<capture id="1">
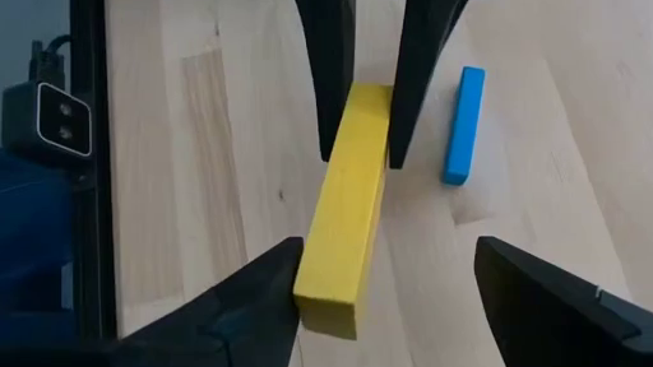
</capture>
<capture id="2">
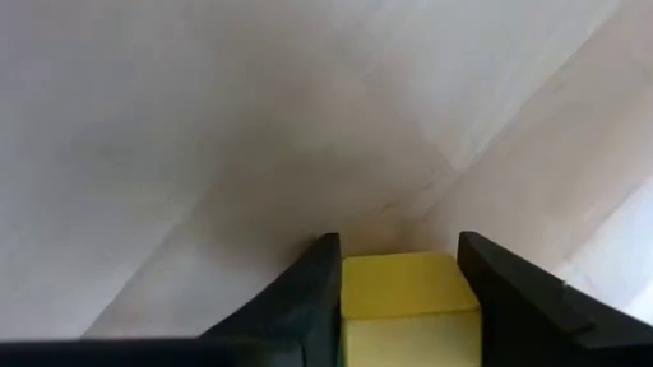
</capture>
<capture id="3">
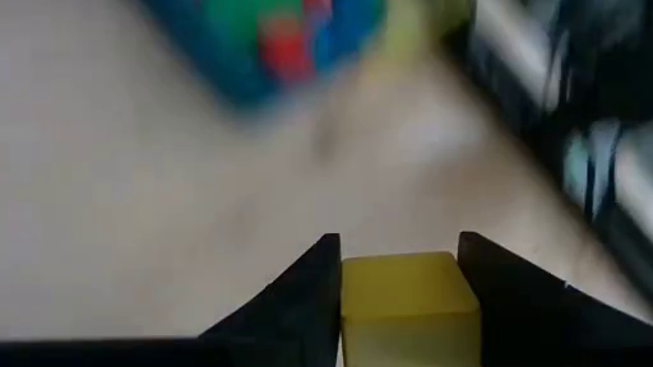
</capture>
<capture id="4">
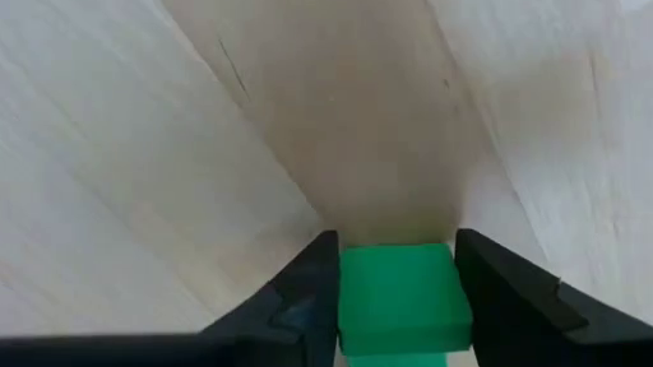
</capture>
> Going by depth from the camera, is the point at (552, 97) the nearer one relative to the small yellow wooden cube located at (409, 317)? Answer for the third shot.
no
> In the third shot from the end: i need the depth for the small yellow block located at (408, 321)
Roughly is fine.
Close to 0.08 meters.
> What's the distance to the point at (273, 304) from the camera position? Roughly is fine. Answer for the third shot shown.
I'd estimate 0.07 meters.
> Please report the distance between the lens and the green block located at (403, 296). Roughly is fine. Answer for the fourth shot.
Its depth is about 0.09 meters.
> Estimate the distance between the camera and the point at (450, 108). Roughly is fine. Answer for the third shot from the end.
I'd say 0.11 meters.
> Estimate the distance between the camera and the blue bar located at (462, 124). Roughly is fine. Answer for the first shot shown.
0.26 meters, roughly.
